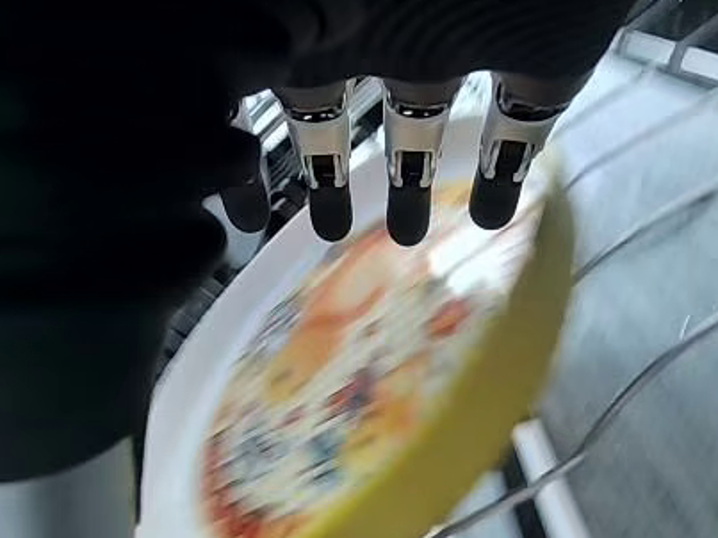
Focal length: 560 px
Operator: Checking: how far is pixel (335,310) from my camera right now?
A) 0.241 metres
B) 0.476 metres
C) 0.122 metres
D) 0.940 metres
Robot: A
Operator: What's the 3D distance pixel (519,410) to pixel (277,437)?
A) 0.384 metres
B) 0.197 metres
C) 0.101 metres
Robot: C
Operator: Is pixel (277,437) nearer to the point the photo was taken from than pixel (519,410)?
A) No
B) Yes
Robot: A
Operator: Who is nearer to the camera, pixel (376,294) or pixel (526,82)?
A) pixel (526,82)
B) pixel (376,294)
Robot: A
